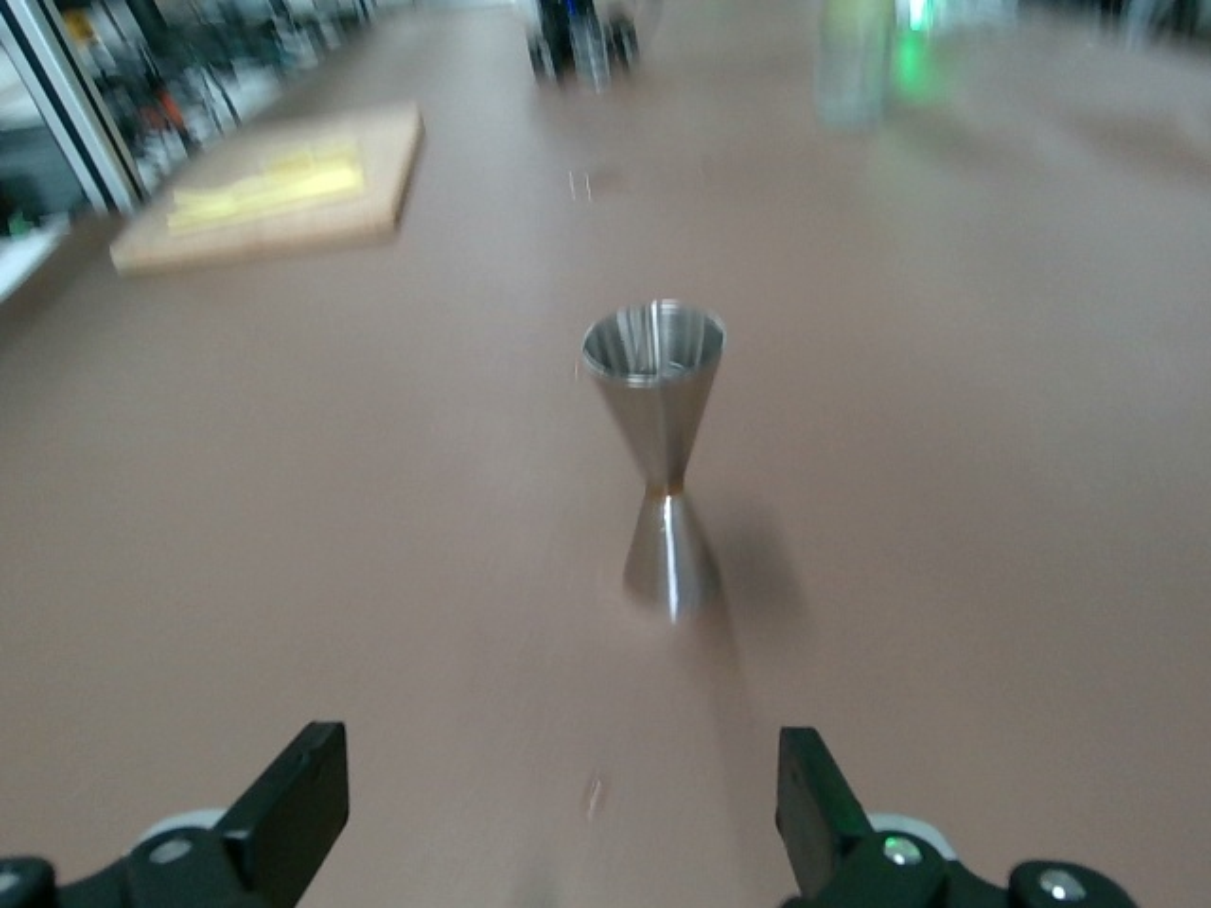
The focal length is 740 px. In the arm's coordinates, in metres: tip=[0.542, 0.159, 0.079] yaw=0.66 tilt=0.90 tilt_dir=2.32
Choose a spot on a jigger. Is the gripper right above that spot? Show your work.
Jigger: at (657, 456)
Spot straight below the gripper: (613, 867)
Gap right in the image ≈ 0.025 m
Gap up in the image ≈ 0.112 m
Image right, in the arm's axes = (cos(yaw), sin(yaw)) = (cos(0.66), sin(0.66)) = (0.790, 0.613)
Image up, in the arm's axes = (-sin(yaw), cos(yaw)) = (-0.613, 0.790)
Move = gap right × image right + gap up × image up = 0.025 × (0.790, 0.613) + 0.112 × (-0.613, 0.790) = (-0.049, 0.104) m
New position = tip + move = (0.542, 0.159) + (-0.049, 0.104) = (0.493, 0.263) m
Length of the move = √((-0.049)² + 0.104²) = 0.115 m
Lined up (within 0.02 m)? 0.115 ≥ 0.02, so no
